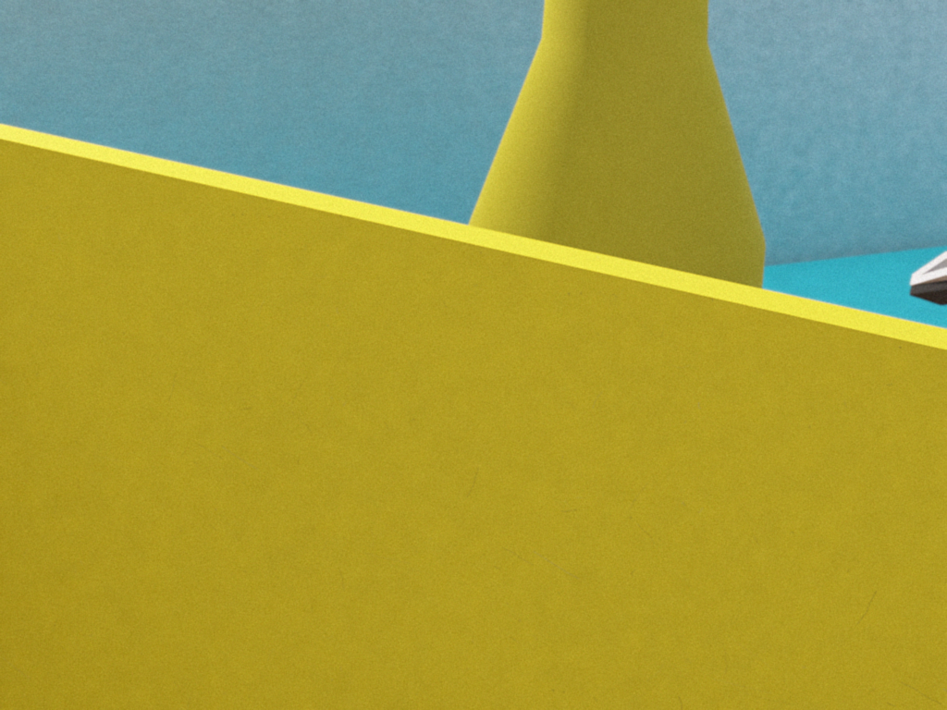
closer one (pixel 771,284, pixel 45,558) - pixel 45,558
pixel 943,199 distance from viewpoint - 3103mm
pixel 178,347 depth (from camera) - 262mm
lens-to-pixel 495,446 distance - 230mm
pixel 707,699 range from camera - 220mm
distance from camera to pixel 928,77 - 3001mm
